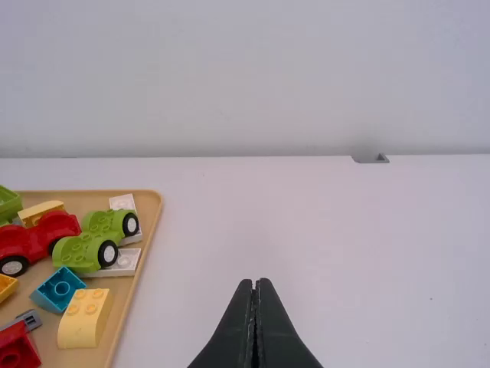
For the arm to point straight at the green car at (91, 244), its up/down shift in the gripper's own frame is 11.6 cm down.
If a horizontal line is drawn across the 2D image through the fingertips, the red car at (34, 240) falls above it.
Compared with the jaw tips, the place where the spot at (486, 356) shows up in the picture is lower.
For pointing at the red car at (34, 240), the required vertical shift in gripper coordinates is down.
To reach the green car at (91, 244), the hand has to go left.
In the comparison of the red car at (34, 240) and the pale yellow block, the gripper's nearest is the pale yellow block.
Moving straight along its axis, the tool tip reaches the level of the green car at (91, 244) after 18.1 cm.
